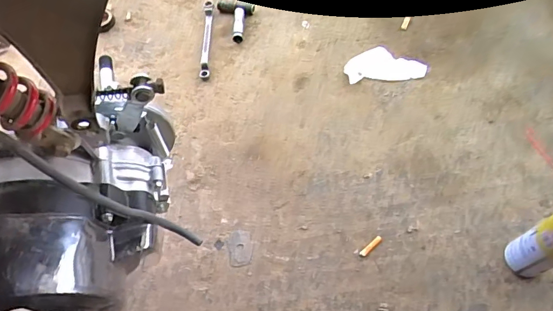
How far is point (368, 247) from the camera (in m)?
0.608
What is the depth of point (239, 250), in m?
0.623
